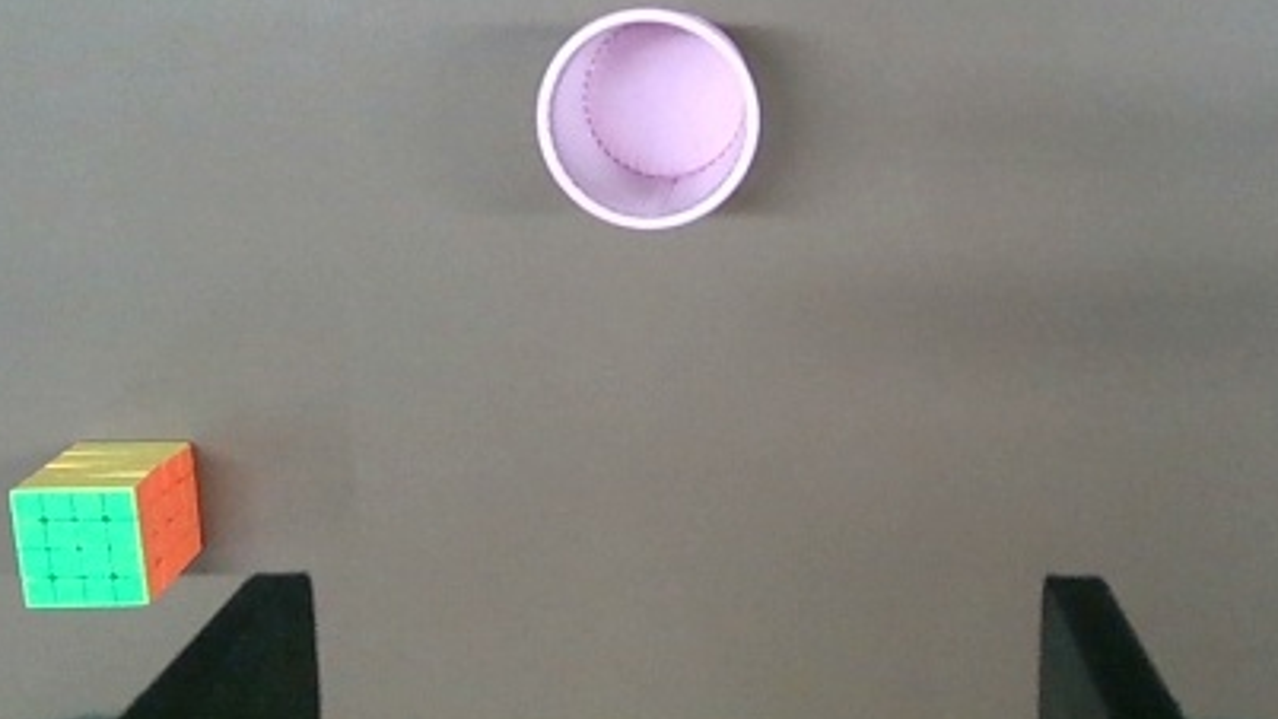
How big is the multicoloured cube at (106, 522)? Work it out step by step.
Actual span ≈ 7.9 cm
Edge pixels: (106, 443), (106, 606)
Apparent span = 606 - 443 = 163 px
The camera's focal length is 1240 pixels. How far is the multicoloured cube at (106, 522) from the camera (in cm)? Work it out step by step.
Depth = focal length * actual span / apparent span = 1240 * 7.9 / 163 = 60.1 cm
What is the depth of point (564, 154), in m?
0.53
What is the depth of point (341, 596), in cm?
64.3
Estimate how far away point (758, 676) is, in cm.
65.0
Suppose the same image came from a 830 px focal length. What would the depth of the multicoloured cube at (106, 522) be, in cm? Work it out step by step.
Depth = focal length * actual span / apparent span = 830 * 7.9 / 163 = 40.2 cm
